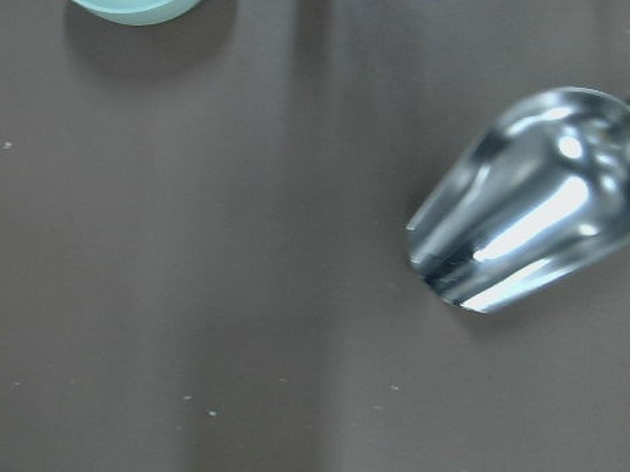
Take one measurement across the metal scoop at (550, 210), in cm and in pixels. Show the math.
Actual size ≈ 10.0 cm
Endpoints: (503, 114), (579, 269)
Apparent size = √((579 − 503)² + (269 − 114)²) = 173 px
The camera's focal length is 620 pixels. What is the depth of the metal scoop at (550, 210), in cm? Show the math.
Distance = focal length × actual size / apparent size = 620 × 10.0 / 173 = 35.8 cm
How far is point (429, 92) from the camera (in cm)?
41.6
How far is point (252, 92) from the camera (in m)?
0.437
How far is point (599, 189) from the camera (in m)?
0.364
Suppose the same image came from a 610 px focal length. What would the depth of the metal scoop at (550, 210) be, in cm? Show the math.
Distance = focal length × actual size / apparent size = 610 × 10.0 / 173 = 35.3 cm
